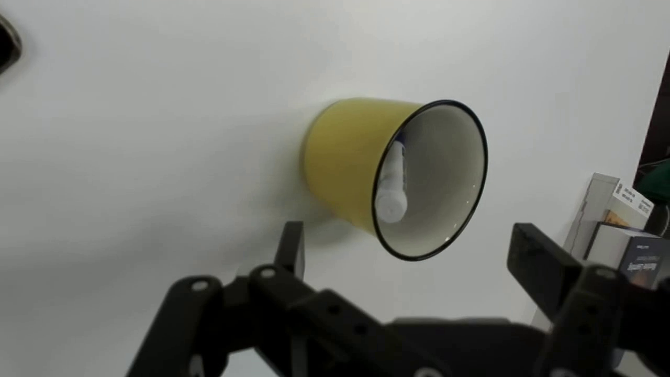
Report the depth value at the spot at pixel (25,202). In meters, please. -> 0.186 m
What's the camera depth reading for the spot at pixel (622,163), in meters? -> 0.616 m
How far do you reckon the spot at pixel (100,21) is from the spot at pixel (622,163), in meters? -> 0.717 m
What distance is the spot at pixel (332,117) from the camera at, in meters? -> 0.250 m
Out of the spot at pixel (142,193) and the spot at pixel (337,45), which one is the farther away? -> the spot at pixel (337,45)
